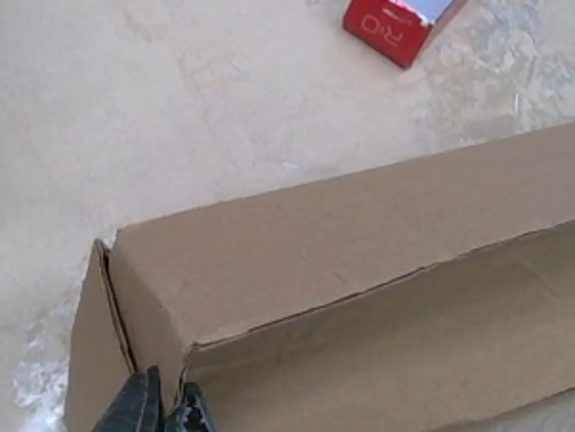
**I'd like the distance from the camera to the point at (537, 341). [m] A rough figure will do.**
0.20 m

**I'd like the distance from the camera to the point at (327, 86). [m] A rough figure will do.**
0.44 m

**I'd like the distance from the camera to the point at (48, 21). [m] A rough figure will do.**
0.40 m

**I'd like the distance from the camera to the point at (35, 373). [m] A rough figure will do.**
0.32 m

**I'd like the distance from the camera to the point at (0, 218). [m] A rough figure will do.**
0.35 m

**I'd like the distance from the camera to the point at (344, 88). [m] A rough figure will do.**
0.44 m

